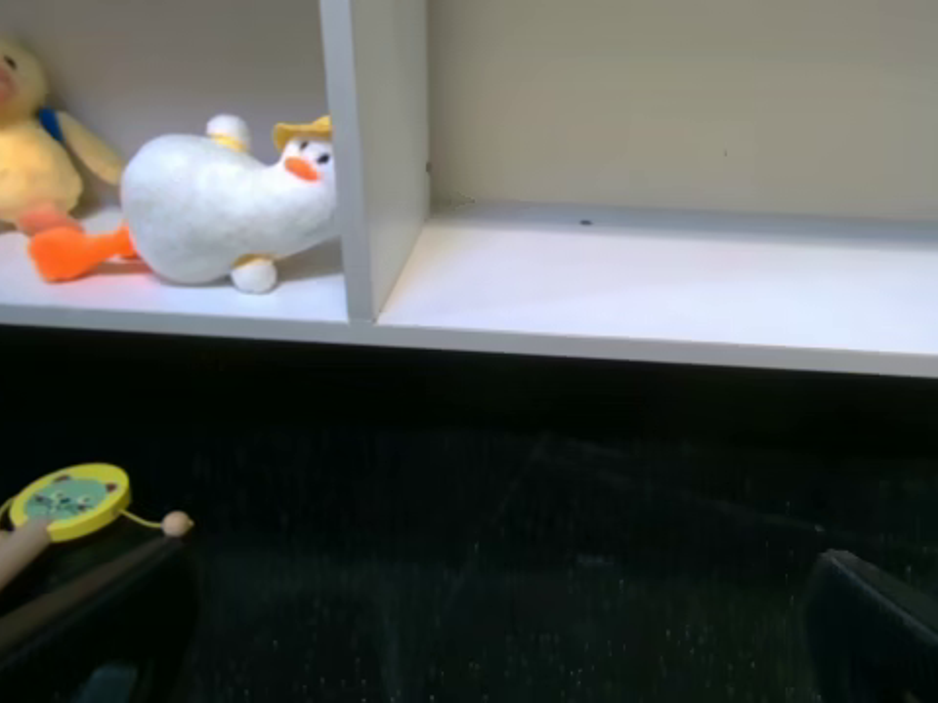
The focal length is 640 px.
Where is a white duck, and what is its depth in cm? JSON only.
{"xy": [231, 206], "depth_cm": 31.2}
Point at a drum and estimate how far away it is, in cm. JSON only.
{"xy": [45, 518], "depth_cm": 29.5}
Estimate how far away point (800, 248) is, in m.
0.42
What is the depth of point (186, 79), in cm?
41.5
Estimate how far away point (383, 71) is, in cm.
30.7
